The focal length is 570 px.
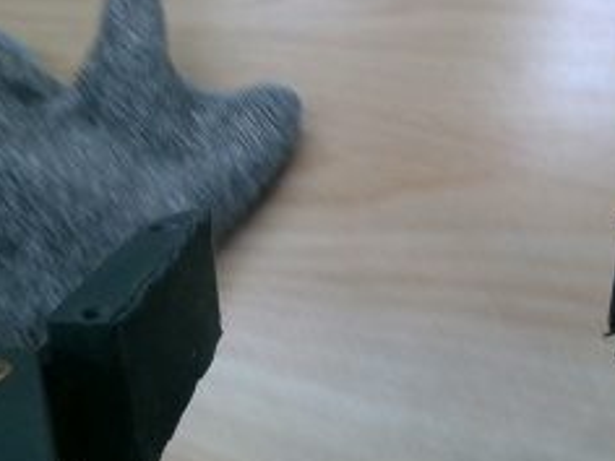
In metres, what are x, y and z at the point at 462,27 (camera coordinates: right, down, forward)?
(0.069, -0.091, 0.244)

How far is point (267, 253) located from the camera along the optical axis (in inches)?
7.41

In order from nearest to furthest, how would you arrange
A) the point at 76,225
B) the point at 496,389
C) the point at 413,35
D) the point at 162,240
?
the point at 162,240, the point at 496,389, the point at 76,225, the point at 413,35

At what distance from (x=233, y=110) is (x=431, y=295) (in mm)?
104

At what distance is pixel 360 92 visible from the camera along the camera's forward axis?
0.23m

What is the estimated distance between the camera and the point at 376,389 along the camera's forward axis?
15.4 cm

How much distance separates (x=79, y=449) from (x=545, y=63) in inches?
8.43

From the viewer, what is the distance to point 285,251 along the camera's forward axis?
188mm

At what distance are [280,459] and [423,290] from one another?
6.2 centimetres

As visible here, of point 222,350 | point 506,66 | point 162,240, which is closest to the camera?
point 162,240

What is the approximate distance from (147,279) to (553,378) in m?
0.12

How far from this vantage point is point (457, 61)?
9.07 inches

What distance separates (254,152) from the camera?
0.20 m

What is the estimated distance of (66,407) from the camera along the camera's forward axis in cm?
7.0

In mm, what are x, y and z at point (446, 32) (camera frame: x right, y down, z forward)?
(62, -88, 243)

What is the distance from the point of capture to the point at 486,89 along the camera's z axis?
0.710 ft

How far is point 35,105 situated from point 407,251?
0.521 ft

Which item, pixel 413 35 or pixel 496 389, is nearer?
pixel 496 389

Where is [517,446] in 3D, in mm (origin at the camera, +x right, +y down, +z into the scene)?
(52, 54, 138)

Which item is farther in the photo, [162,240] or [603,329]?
[603,329]

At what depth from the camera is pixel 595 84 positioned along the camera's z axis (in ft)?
0.68

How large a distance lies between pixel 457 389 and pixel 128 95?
0.16 m
